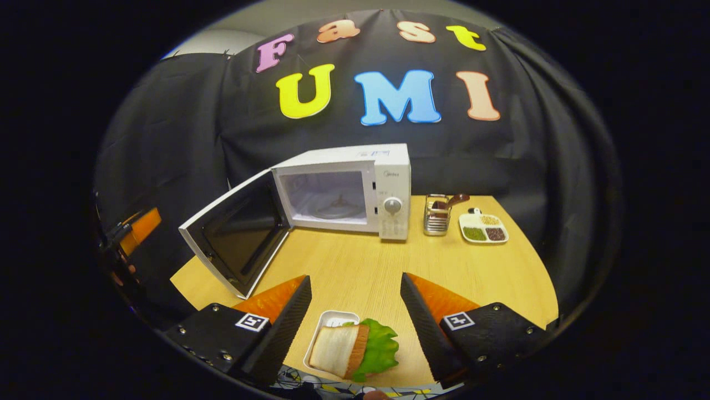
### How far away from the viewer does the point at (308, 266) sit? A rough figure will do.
approximately 17in

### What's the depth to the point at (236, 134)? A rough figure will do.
approximately 32in

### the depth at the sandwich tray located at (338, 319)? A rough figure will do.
approximately 11in

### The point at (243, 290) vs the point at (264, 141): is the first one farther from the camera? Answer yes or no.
no

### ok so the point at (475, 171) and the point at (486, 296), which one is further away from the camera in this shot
the point at (475, 171)

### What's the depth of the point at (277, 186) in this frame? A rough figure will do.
approximately 20in

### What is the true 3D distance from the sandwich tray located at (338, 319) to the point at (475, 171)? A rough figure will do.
approximately 32in

